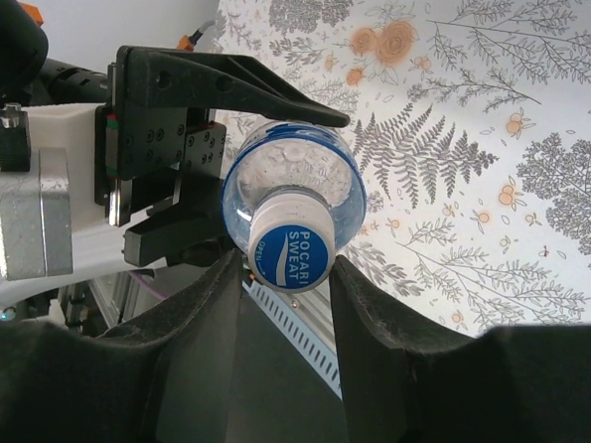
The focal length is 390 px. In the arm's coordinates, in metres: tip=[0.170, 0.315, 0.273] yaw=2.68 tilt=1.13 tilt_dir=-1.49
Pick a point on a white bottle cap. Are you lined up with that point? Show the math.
White bottle cap: at (291, 248)
Where the gripper would land if it went straight down: (518, 237)
Offset right in the image ≈ 0.016 m (measured parallel to the ground, though from here the point appears left of the landing spot)
Offset up in the image ≈ 0.007 m (measured parallel to the ground, though from here the point appears below the landing spot)
Image right, in the arm's axes = (cos(yaw), sin(yaw)) = (cos(2.68), sin(2.68)) = (-0.895, 0.445)
Image up, in the arm's axes = (-sin(yaw), cos(yaw)) = (-0.445, -0.895)
Move = offset right × image right + offset up × image up = 0.016 × (-0.895, 0.445) + 0.007 × (-0.445, -0.895) = (-0.017, 0.001) m
New position = tip + move = (0.170, 0.315) + (-0.017, 0.001) = (0.153, 0.316) m
Distance to move = √((-0.017)² + 0.001²) = 0.017 m
Lined up (within 0.02 m)? 0.017 < 0.02, so yes
